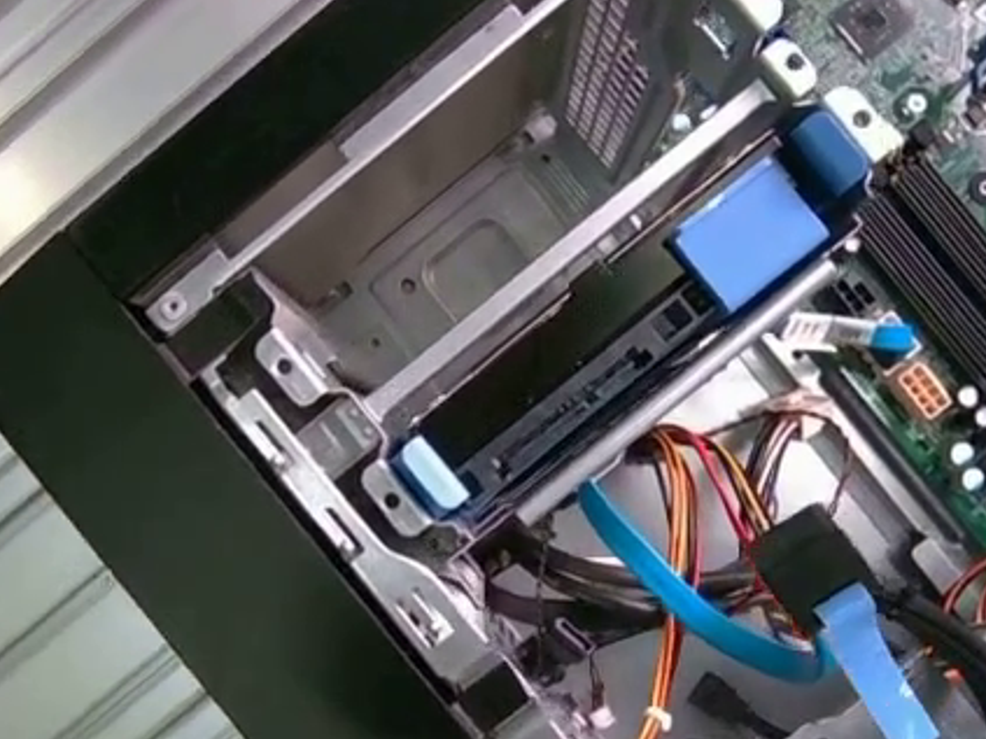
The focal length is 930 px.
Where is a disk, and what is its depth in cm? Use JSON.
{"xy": [579, 413], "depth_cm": 19.7}
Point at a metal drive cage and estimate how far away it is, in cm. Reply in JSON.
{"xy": [481, 236], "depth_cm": 34.6}
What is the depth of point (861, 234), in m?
0.32
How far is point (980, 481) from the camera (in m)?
0.32
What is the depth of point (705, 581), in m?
0.28
